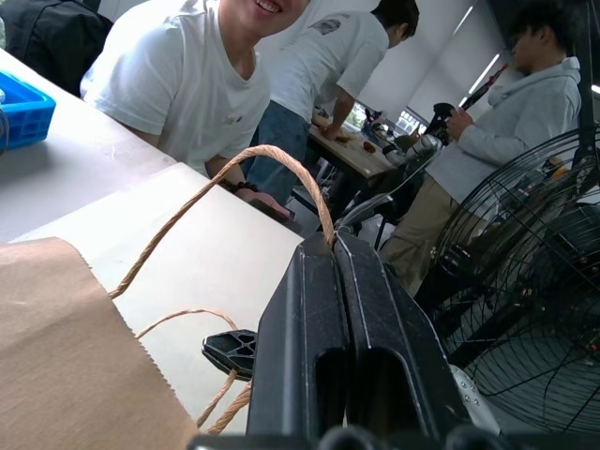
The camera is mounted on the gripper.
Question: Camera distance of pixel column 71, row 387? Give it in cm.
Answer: Approximately 12.4 centimetres.

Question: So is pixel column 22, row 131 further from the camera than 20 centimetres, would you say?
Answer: Yep.

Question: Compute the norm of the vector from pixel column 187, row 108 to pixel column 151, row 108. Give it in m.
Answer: Approximately 0.079 metres.

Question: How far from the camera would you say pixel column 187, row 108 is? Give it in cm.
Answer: Approximately 76.2 centimetres.

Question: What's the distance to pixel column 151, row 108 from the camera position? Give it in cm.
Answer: Approximately 70.6 centimetres.

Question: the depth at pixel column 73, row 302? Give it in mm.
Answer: Approximately 146 millimetres.

